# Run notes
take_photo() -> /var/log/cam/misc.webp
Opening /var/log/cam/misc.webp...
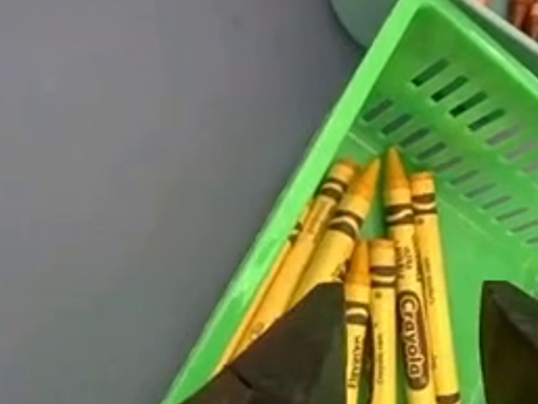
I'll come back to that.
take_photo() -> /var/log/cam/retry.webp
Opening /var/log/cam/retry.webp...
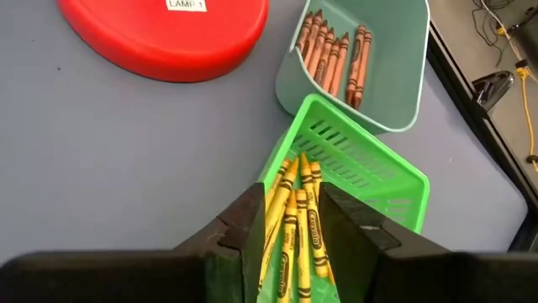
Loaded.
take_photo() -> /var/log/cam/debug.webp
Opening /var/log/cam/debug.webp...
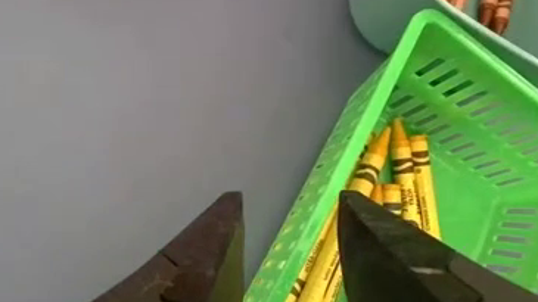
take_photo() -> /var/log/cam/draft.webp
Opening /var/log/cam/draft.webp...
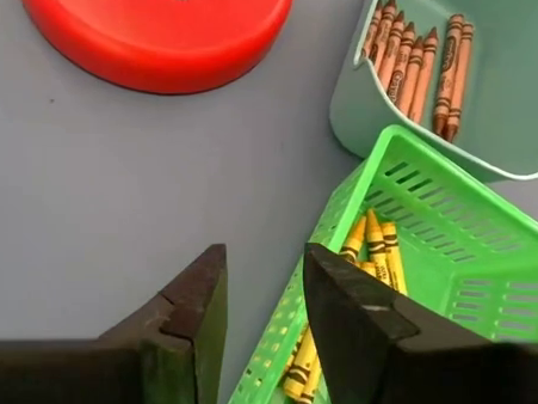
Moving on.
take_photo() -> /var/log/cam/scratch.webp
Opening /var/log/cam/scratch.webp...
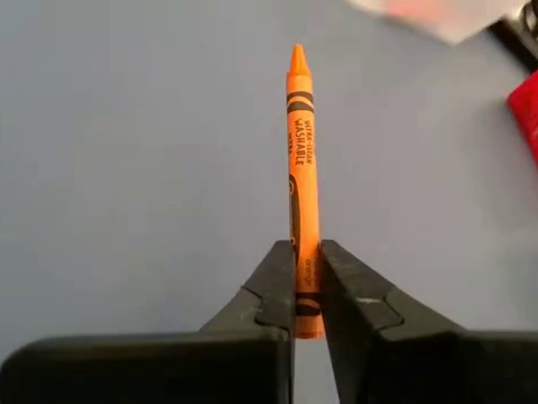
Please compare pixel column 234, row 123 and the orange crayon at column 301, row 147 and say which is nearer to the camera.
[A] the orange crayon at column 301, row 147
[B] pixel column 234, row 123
A
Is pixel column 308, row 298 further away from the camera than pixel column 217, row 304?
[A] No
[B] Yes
A
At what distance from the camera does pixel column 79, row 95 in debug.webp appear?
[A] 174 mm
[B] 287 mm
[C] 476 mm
A
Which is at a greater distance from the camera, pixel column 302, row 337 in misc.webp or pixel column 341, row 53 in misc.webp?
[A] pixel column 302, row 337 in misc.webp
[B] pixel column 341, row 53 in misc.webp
B
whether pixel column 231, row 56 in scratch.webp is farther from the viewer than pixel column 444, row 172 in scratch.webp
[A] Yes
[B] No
B
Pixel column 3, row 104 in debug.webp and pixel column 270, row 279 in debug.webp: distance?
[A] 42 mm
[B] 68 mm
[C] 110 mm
C
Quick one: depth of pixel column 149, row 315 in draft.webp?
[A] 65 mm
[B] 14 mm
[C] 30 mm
A
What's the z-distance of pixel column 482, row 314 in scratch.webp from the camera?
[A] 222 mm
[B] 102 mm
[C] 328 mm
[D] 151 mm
A
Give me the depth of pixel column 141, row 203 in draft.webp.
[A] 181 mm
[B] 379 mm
A
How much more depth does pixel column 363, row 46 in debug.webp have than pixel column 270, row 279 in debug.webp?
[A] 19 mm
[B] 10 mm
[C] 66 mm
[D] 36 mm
C
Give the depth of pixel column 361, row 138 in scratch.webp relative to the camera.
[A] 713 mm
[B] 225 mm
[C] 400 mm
B
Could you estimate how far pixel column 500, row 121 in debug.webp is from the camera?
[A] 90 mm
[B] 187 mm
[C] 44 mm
B
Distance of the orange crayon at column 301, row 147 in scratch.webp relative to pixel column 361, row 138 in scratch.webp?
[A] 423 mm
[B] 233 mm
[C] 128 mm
C
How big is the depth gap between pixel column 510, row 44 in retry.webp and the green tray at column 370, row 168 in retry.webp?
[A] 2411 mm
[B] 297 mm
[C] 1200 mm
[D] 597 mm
A
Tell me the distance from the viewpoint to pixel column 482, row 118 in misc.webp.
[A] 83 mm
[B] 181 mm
B
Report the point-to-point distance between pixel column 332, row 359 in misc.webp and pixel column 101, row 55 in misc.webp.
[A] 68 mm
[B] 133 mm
B
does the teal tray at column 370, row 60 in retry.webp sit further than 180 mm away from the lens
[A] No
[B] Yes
B
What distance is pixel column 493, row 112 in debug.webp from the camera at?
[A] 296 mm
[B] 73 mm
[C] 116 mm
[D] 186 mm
D
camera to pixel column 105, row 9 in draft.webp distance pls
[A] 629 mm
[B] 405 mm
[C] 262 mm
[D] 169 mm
D
